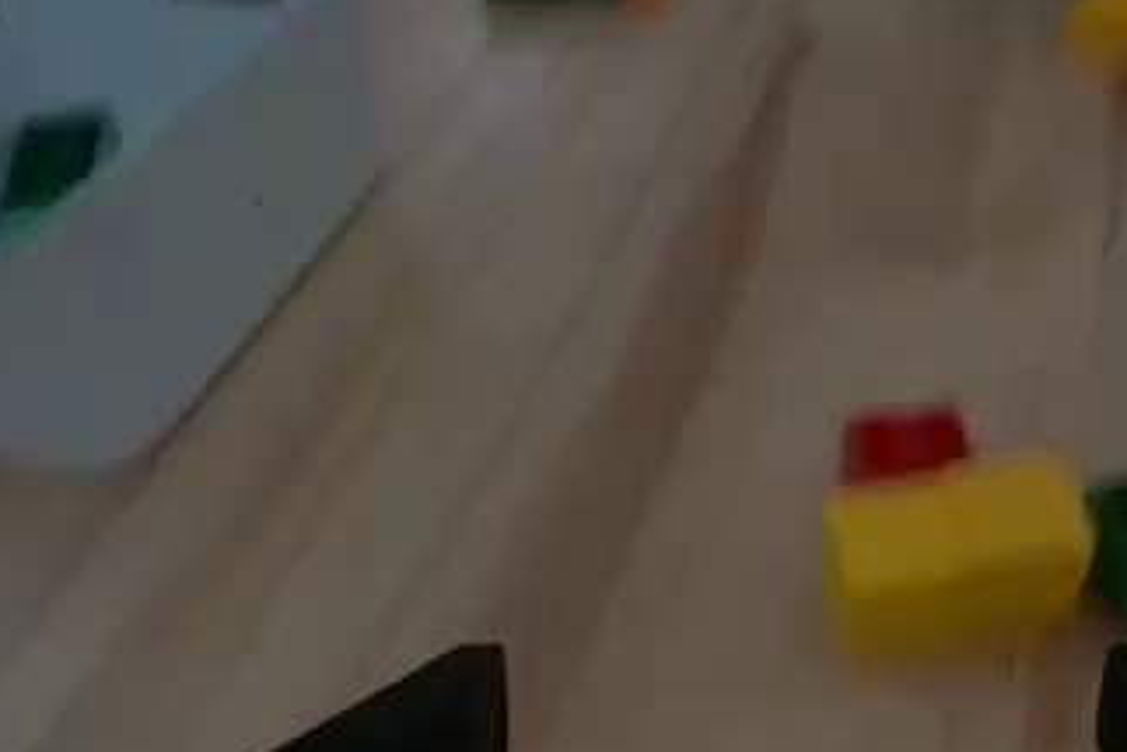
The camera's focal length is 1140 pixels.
Operator: If the camera panned right, would the red block at (901,442)'s distance from the centre of the view grow?
Robot: No.
Operator: Which side should I shove the yellow block at (957,547) from, left or right, so it slides out of the frame across the more distant side edge?
Robot: Right.
